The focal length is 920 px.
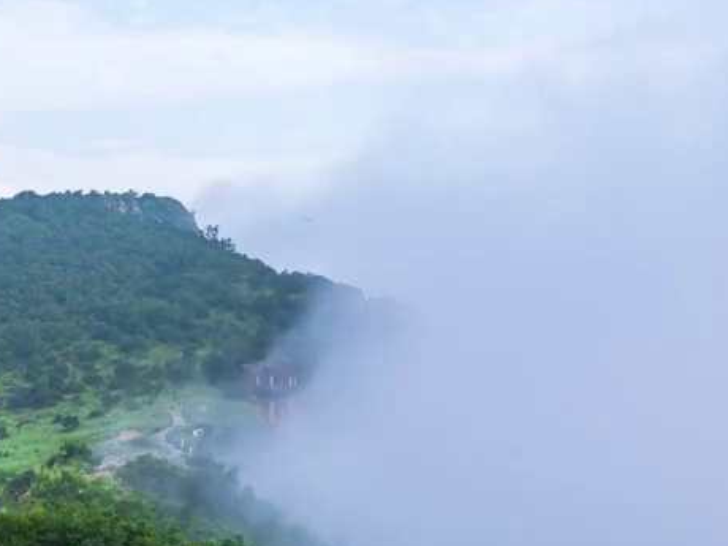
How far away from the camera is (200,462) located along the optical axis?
7238 cm

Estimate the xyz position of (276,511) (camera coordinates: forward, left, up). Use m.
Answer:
(78.64, 7.98, -20.59)

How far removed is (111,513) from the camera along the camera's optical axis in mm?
29984

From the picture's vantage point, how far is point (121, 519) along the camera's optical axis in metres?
29.4

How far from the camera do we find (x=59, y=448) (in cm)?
6738

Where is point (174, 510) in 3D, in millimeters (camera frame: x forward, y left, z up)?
(58695, 12499, -15543)

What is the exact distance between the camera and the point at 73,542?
26.9 metres

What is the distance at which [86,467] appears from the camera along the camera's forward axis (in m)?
60.8

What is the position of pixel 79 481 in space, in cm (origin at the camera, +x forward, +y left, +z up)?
(5183, 1665, -1234)

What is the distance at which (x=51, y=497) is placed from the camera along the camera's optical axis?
152 ft

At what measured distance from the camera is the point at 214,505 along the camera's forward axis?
67214 mm

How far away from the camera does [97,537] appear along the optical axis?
27266 millimetres
